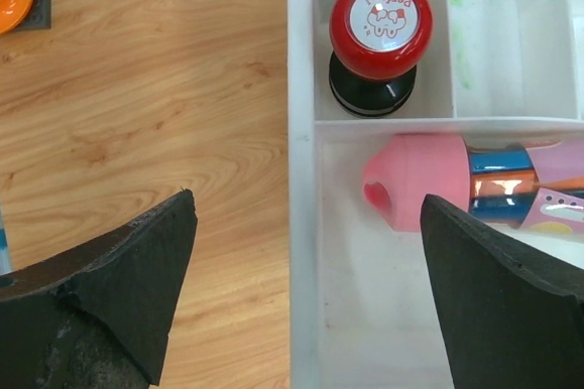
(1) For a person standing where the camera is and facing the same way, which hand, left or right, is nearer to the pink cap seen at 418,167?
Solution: right
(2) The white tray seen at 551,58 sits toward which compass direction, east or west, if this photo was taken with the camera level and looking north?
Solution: east
